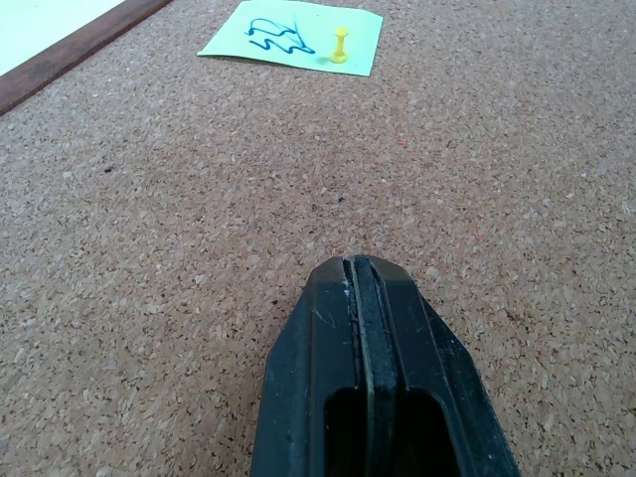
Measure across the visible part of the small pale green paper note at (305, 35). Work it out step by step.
Physical span ≈ 7.4 cm
Edge pixels: (222, 25), (375, 44)
Apparent span = sqrt((375 - 222)^2 + (44 - 25)^2) = 154 px
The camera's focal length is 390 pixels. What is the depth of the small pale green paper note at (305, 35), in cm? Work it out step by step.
Distance from the camera = focal length * physical span / apparent span = 390 * 7.4 / 154 = 18.7 cm
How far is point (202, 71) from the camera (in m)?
0.167
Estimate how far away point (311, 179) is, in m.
0.131
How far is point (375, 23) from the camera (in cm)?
19.0
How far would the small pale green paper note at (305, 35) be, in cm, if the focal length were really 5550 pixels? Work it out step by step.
Distance from the camera = focal length * physical span / apparent span = 5550 * 7.4 / 154 = 266.7 cm
